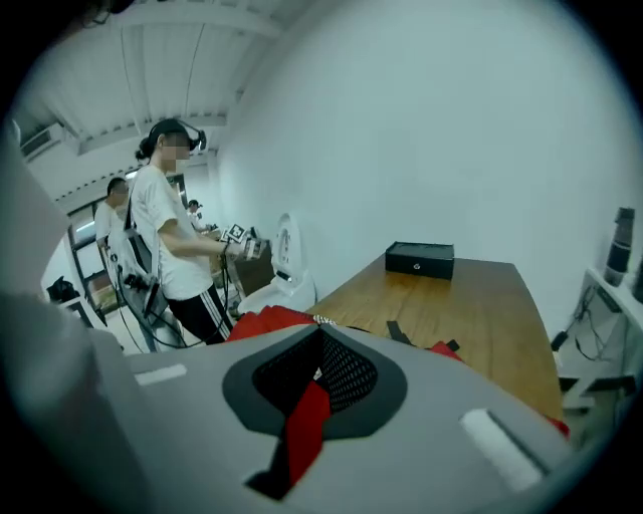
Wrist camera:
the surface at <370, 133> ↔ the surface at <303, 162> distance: 51 cm
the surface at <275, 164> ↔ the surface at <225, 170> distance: 181 cm
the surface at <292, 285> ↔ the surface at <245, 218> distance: 141 cm
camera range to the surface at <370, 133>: 58 cm
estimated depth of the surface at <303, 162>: 94 cm
